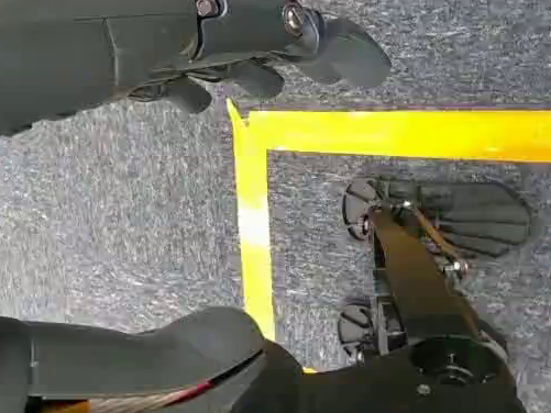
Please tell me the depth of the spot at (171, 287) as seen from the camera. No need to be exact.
About 43 inches.

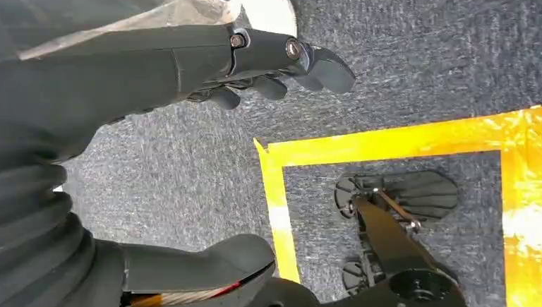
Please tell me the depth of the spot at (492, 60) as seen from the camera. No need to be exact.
About 21 inches.

